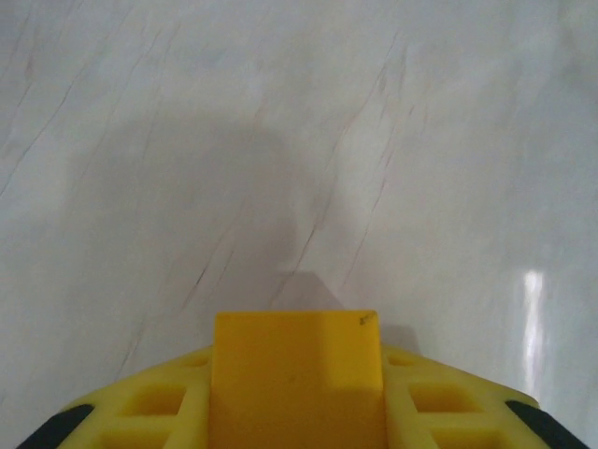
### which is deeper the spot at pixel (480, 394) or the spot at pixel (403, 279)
The spot at pixel (403, 279).

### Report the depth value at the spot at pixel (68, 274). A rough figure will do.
122 mm.

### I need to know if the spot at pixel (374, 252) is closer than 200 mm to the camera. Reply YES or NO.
YES.

